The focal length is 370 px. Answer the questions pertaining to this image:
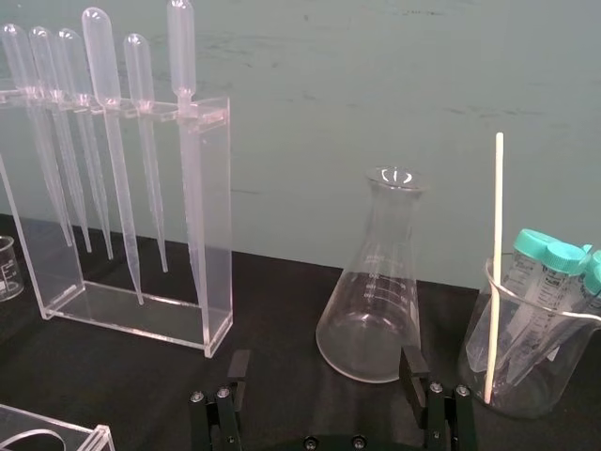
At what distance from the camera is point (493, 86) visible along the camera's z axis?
526mm

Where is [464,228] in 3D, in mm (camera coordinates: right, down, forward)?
(270, -5, 621)

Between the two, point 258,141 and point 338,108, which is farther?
point 258,141

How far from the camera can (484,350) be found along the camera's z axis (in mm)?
265

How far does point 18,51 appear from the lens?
0.764 feet

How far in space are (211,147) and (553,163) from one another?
0.54m

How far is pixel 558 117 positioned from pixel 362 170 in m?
0.29

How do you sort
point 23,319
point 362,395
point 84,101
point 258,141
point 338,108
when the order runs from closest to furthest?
1. point 84,101
2. point 362,395
3. point 23,319
4. point 338,108
5. point 258,141

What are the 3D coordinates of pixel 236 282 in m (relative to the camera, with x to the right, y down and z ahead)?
(-0.069, 0.052, 0.377)

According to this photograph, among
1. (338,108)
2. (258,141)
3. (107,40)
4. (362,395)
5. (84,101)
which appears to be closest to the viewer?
(107,40)

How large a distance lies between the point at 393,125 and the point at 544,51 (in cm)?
21.6

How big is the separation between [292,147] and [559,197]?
16.94 inches

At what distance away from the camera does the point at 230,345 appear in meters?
0.30

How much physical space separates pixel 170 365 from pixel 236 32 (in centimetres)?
50.8

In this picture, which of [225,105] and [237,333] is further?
[237,333]

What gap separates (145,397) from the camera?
24.8 centimetres

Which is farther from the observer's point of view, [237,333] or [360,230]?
[360,230]

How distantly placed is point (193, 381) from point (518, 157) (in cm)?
54.8

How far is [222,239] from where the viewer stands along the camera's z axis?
0.27 metres

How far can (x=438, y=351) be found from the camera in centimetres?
30.7

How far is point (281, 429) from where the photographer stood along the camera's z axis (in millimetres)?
235

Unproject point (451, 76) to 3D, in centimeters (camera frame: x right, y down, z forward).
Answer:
(21.3, -22.4, 53.1)

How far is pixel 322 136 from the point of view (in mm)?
609
